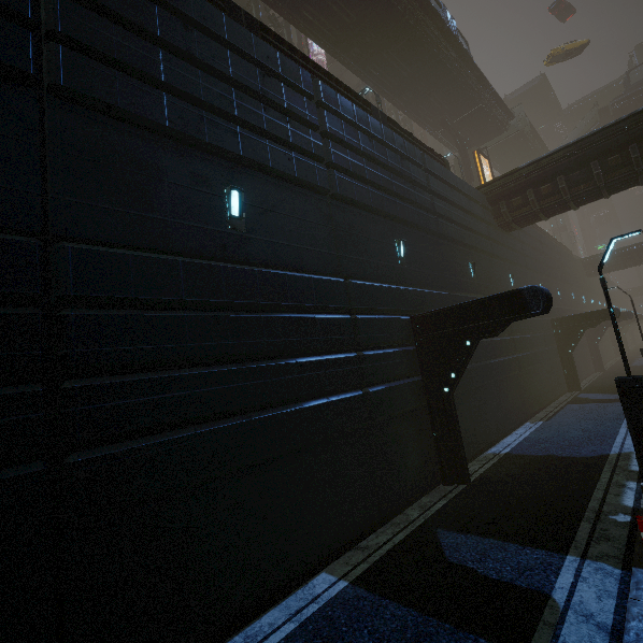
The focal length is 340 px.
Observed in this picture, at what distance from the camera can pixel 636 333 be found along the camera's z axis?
72998mm

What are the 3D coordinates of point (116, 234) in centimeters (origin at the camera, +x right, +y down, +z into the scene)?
(-318, -134, 541)

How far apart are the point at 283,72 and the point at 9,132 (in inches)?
253

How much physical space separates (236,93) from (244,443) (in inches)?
285

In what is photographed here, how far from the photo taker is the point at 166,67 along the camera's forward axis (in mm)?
6428

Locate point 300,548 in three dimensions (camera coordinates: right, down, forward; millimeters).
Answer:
(-386, 4262, 6438)

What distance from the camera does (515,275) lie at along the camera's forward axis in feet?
66.7

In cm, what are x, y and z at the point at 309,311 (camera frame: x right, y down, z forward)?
(-28, -23, 792)

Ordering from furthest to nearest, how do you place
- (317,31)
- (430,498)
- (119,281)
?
(317,31) > (430,498) > (119,281)

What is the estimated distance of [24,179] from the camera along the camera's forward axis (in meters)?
4.75

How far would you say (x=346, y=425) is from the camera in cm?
767

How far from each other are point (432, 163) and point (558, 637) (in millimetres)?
14826

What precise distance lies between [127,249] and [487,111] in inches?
1314

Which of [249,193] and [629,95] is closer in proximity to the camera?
[249,193]

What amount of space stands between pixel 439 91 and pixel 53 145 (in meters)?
28.7

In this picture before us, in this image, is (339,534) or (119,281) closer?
(119,281)

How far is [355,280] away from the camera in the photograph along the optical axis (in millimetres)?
9724

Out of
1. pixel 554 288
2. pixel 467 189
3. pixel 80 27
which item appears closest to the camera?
pixel 80 27

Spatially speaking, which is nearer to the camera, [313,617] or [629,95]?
[313,617]

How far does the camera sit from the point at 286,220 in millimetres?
8038

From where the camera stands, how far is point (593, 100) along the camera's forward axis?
5679 cm

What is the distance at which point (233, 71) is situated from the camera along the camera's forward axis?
24.9ft

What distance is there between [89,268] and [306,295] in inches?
160
